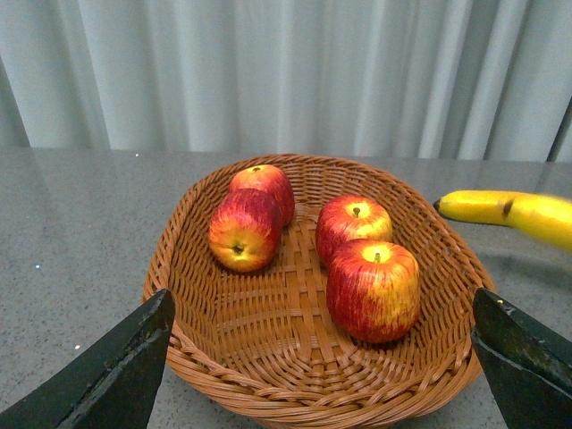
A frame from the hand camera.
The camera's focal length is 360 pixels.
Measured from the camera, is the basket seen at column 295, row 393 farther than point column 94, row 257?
Nope

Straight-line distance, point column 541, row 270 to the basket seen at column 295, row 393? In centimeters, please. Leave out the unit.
33.0

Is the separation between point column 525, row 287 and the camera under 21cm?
Nope

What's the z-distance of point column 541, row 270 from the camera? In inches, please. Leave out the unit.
14.3

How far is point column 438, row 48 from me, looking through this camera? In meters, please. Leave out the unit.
0.576

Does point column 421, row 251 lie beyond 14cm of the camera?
Yep

